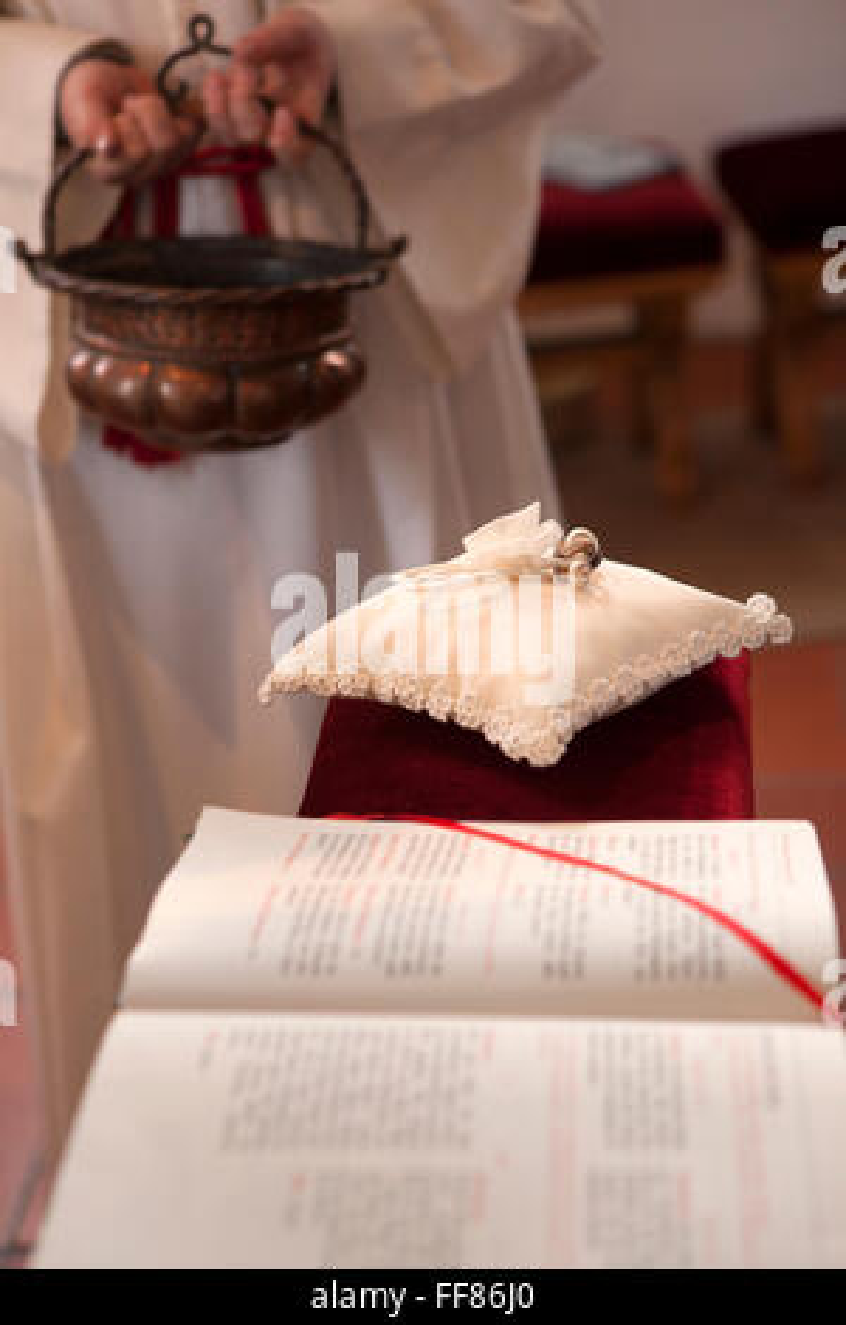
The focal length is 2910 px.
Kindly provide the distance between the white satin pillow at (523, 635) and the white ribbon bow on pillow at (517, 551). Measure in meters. 0.05 meters
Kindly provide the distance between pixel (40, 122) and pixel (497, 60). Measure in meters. 0.34 meters
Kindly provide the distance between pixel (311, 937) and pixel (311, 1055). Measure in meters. 0.08 meters
